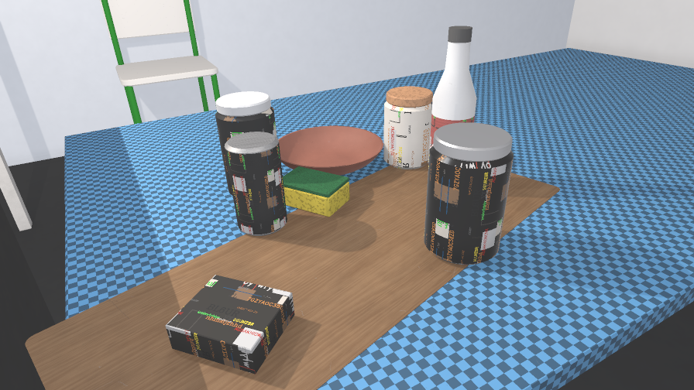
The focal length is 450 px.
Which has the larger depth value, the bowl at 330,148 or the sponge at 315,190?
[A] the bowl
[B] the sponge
A
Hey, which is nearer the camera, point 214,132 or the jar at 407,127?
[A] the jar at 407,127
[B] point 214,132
A
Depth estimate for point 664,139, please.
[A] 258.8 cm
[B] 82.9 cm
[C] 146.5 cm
B
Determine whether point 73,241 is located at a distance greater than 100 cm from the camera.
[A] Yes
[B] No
B
